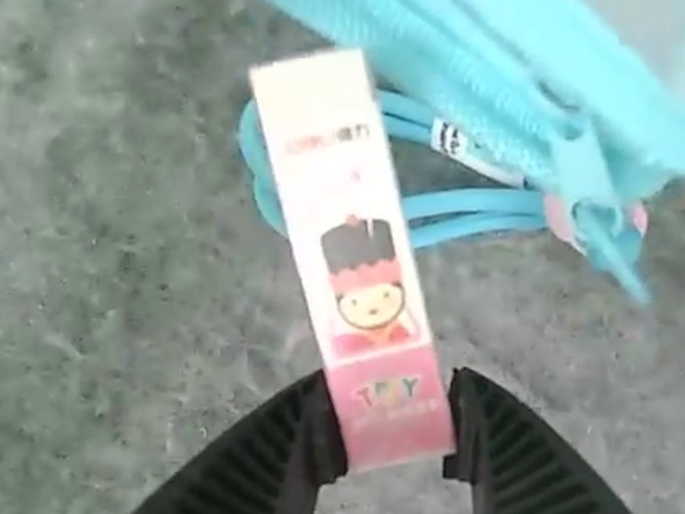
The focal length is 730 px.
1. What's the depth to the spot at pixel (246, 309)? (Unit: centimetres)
21.4 cm
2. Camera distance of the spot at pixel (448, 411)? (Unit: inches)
4.6 in
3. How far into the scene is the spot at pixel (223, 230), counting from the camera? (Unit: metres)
0.210 m
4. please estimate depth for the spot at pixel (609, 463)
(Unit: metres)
0.214 m
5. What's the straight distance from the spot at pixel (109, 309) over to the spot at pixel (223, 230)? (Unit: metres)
0.041 m
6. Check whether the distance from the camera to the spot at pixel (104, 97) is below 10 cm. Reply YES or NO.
NO
